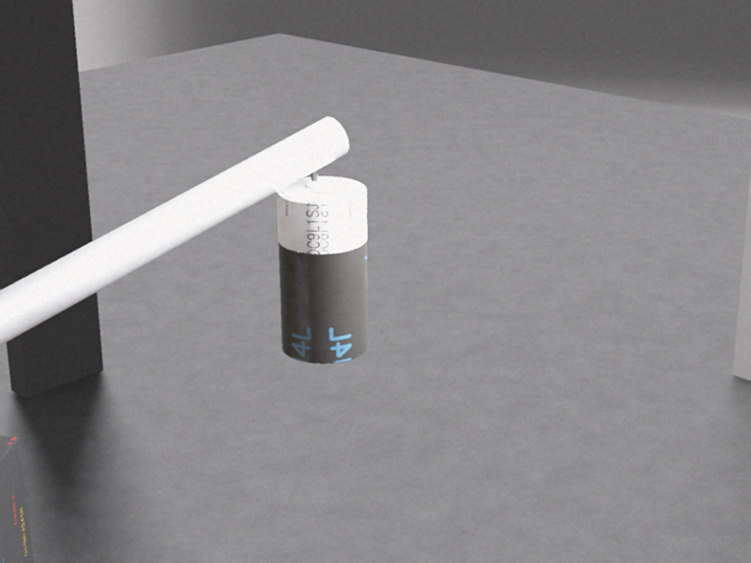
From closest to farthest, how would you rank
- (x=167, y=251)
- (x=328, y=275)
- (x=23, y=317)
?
(x=23, y=317) < (x=167, y=251) < (x=328, y=275)

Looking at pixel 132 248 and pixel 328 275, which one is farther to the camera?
pixel 328 275

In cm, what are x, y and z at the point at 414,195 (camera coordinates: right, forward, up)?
(11.8, 426.8, 26.0)

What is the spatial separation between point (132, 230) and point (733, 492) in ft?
7.648

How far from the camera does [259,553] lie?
2374 millimetres

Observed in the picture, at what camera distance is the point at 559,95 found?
5.486 metres

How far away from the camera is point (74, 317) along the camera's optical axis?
2.981 metres

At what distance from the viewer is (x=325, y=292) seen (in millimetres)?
406

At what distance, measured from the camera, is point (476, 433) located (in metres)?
2.780

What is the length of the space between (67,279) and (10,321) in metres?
0.018

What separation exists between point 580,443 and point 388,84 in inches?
124.44

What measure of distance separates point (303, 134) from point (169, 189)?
400.5cm

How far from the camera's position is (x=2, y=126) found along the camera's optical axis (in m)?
2.741

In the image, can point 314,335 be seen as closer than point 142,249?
No

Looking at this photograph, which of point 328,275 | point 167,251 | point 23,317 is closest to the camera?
point 23,317

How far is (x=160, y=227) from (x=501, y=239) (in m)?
3.529

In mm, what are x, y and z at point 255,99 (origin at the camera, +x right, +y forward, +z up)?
(-463, 5453, 703)

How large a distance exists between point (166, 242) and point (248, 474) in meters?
2.295

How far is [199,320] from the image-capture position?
3346 millimetres

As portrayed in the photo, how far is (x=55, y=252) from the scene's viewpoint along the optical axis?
9.533 feet

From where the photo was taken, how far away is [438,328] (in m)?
3.285

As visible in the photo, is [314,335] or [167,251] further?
[314,335]

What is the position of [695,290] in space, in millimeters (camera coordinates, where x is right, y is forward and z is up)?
(795, 3505, -22)
